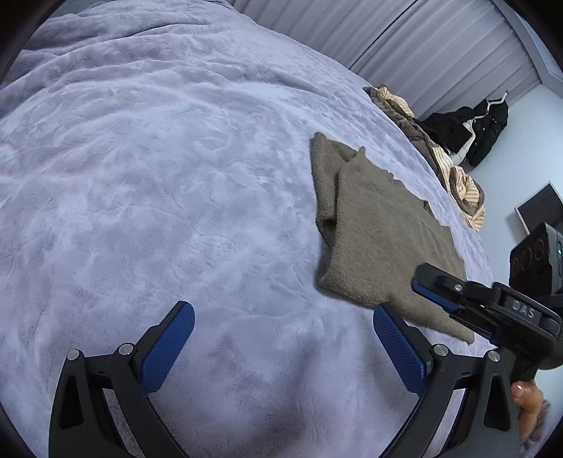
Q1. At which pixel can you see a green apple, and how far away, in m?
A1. Not in frame

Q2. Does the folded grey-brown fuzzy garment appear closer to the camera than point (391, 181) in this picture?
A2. Yes

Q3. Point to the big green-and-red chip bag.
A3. Not visible

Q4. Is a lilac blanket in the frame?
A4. Yes

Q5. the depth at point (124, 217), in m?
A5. ~0.123 m

